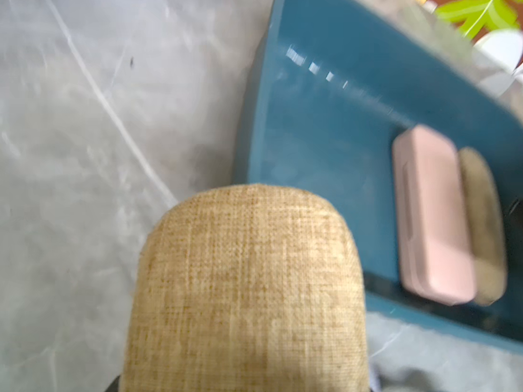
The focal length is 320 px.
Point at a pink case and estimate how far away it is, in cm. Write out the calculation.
Pixel: (434, 246)
Opposite edges: (422, 125), (440, 302)
Apparent size = sqrt((440 - 422)^2 + (302 - 125)^2) = 178 px
Real size ≈ 16.8 cm
Depth = focal length * real size / apparent size = 320 * 16.8 / 178 = 30.2 cm
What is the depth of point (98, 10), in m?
0.25
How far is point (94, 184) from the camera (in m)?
0.21
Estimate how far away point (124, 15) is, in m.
0.26
